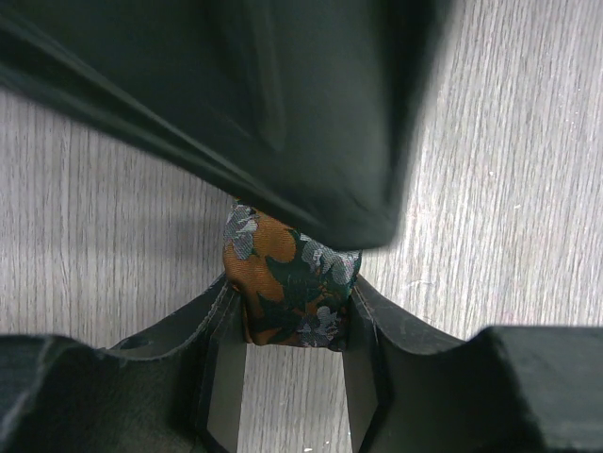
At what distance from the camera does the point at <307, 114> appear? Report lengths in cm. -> 5.5 centimeters
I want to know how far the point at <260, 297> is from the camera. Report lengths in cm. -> 11.2 centimeters
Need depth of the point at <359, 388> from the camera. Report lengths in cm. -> 9.2 centimeters
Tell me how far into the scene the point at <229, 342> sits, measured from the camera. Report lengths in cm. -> 9.4 centimeters
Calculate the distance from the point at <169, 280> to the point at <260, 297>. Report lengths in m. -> 0.059 meters
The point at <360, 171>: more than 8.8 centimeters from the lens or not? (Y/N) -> N
